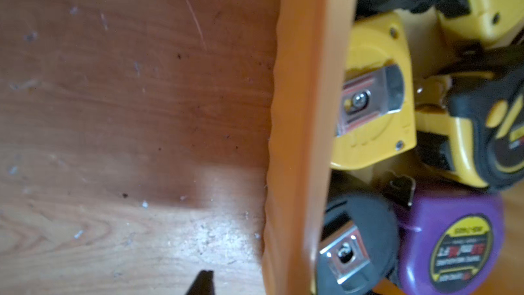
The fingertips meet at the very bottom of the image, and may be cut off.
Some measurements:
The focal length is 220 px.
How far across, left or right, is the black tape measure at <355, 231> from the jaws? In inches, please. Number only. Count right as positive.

+1.9

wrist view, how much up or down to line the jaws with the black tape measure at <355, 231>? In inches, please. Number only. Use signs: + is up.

+0.7

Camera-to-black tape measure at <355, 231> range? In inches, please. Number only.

3.8

